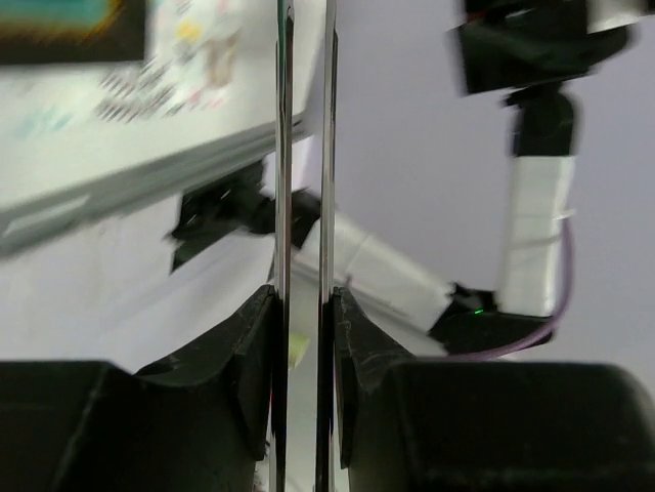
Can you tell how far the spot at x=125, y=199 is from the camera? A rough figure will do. 40 cm
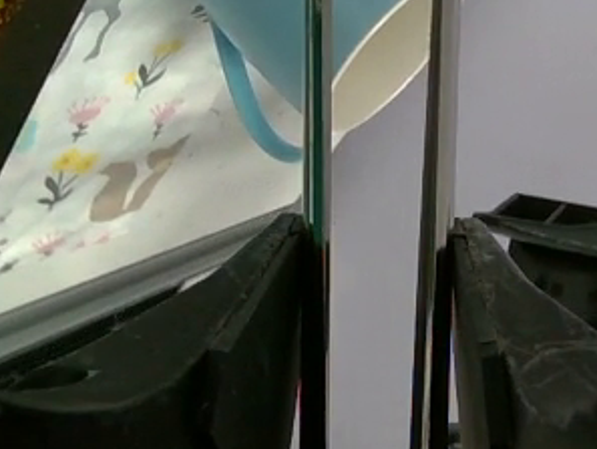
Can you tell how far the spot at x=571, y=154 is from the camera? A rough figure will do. 67 cm
